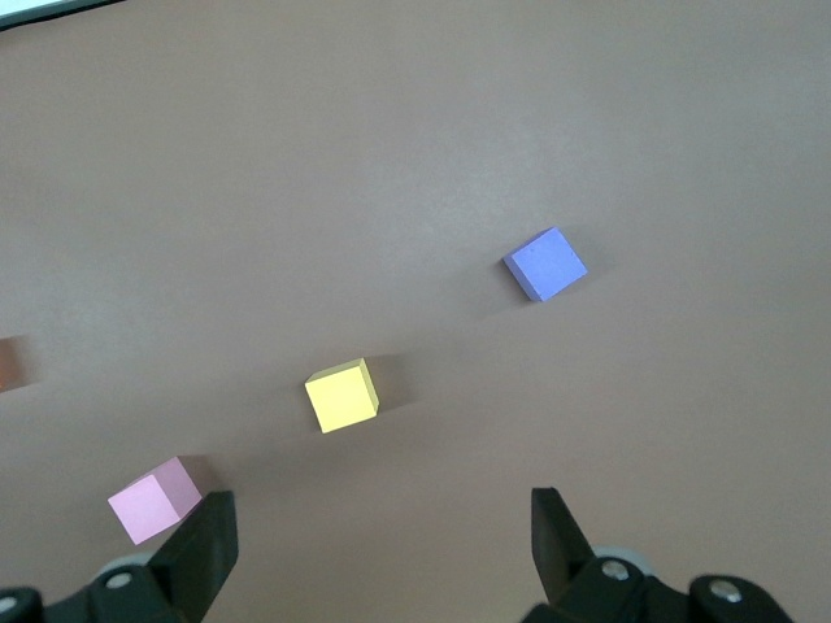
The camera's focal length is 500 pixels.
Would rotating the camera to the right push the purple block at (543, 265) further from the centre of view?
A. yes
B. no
B
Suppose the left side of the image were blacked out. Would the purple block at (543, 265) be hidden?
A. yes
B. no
B
